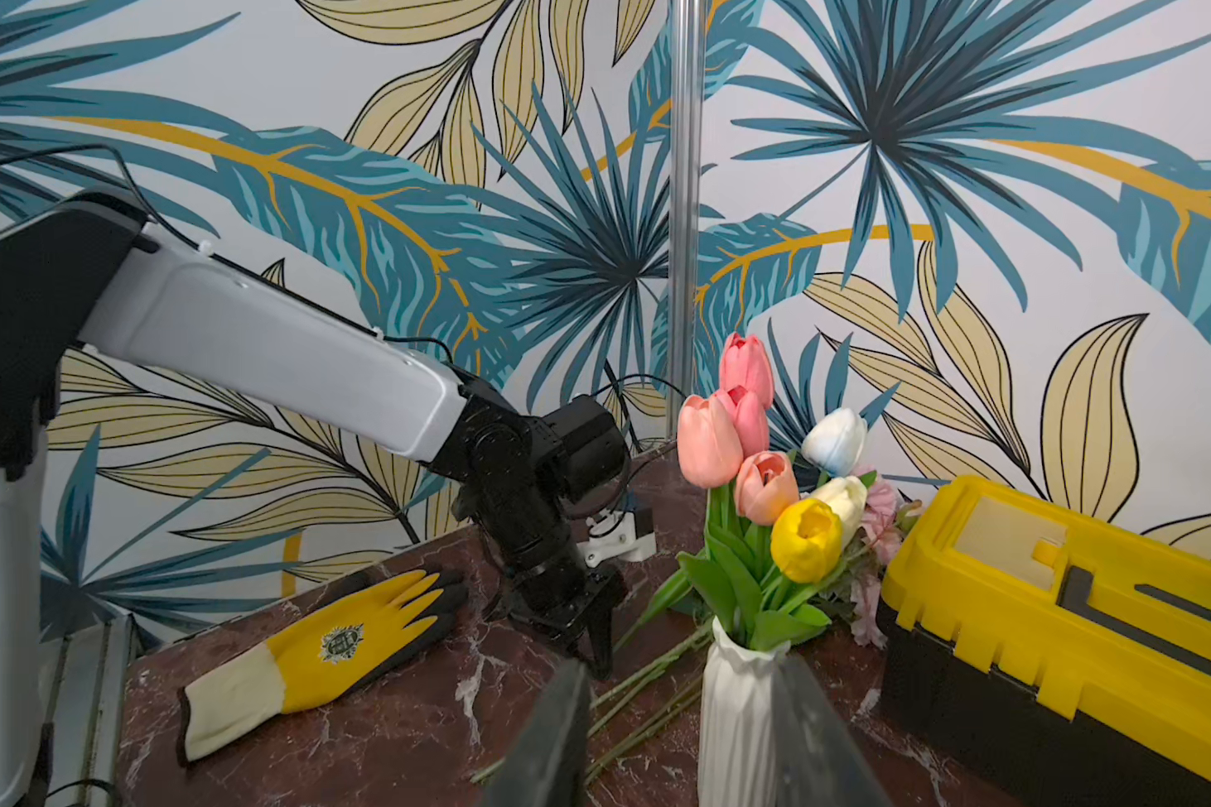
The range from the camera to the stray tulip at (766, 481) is 284 millimeters.
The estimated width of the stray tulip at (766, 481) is 32 millimeters.
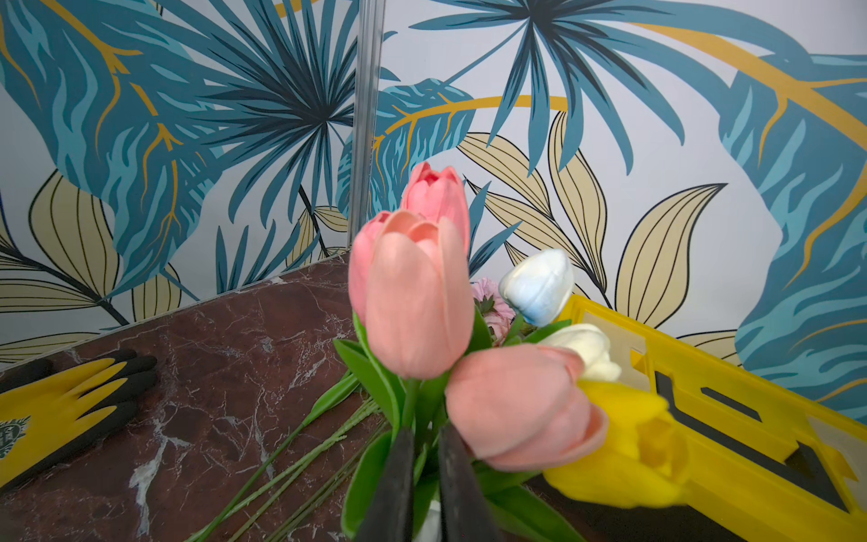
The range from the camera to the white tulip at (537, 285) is 161 millimeters.
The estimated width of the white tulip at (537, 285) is 39 millimeters.
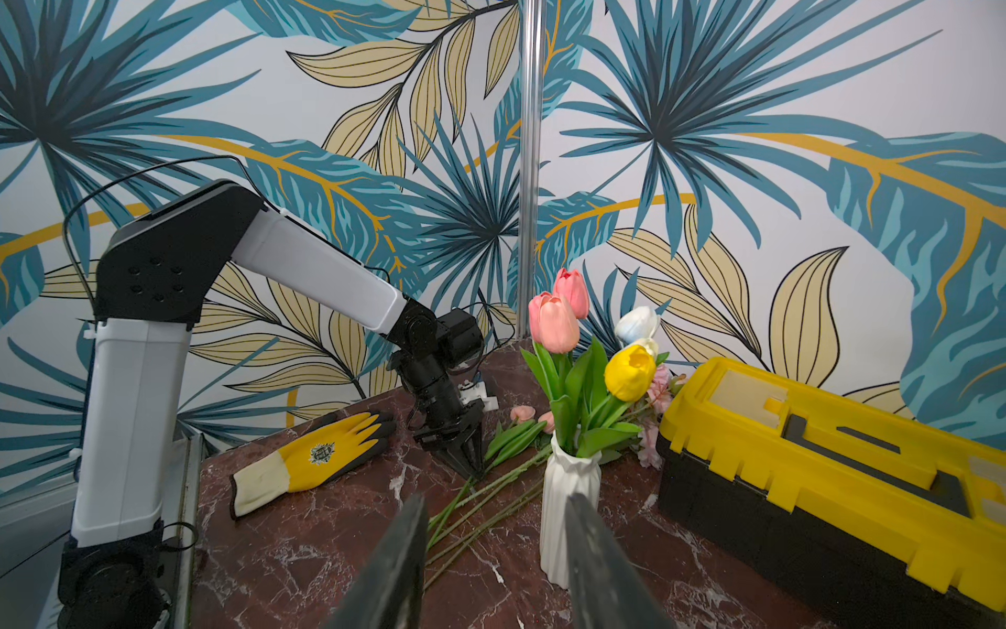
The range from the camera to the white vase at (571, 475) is 358 millimeters.
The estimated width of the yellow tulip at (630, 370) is 39 millimeters.
